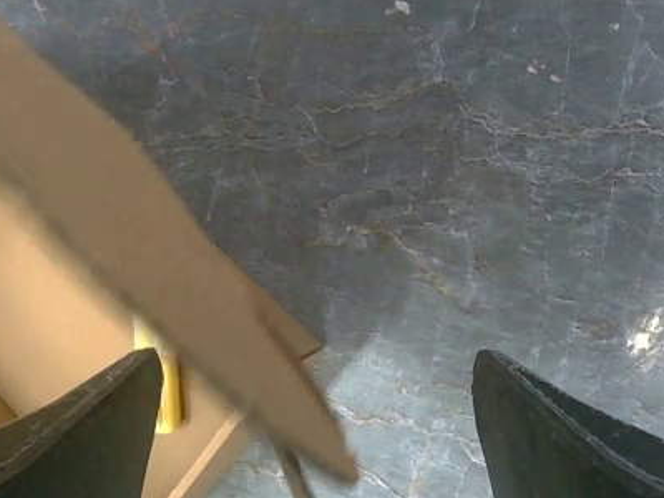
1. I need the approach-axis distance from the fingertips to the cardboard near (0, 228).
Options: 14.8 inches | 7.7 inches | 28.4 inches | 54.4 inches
7.7 inches
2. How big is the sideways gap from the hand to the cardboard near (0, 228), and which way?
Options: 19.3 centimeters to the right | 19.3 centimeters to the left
19.3 centimeters to the left
